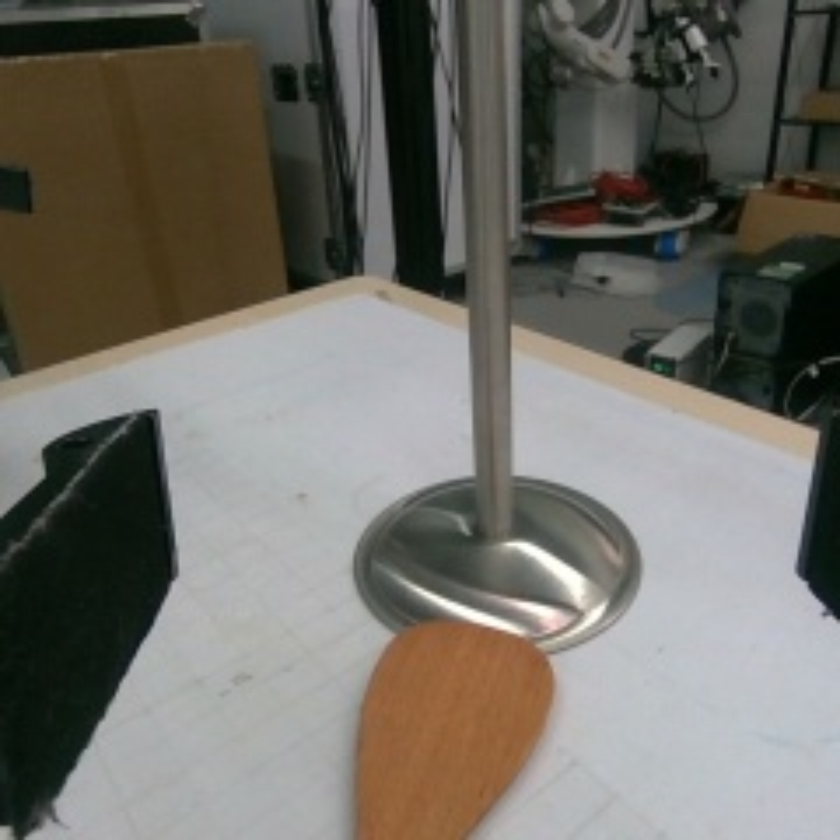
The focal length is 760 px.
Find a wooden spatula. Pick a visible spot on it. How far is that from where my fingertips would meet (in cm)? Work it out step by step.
Where the fingertips would meet: at (465, 463), depth ≈ 11.2 cm
Wooden spatula: at (460, 691), depth ≈ 31.0 cm
Forward = object depth − fingertip depth = 31.0 − 11.2 = 19.8 cm
Right of the fingertips ≈ 1.4 cm
Down from the fingertips ≈ 10.5 cm
Straight-line distance = √(forward² + right² + down²) = √(19.8² + 1.4² + 10.5²) = 22.5 cm
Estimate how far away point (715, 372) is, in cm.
176.5
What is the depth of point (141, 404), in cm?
61.1
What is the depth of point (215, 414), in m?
0.58
